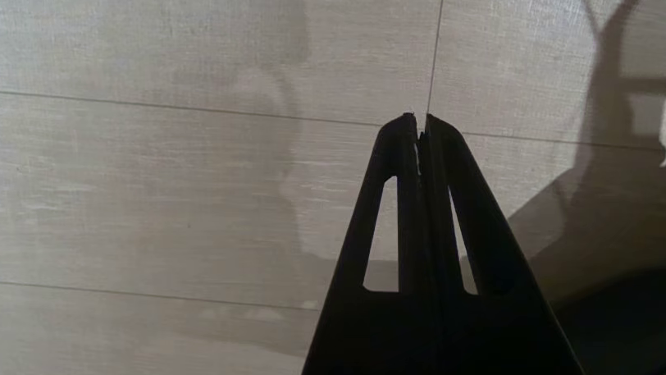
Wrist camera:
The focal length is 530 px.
- distance camera to the spot at pixel [344, 196]: 19.1 inches
- the spot at pixel [595, 212] camera distance: 18.5 inches
- the spot at pixel [161, 143] z-depth: 18.9 inches
- the spot at pixel [142, 84] camera depth: 18.1 inches
- Distance (the spot at pixel [276, 40], the spot at pixel [161, 143]): 5.5 inches
- the spot at pixel [280, 50] depth (from camera): 17.1 inches
- spatial distance the spot at pixel [15, 189] to the spot at pixel [595, 212]: 21.0 inches
- distance from camera to the spot at pixel [15, 189]: 20.2 inches
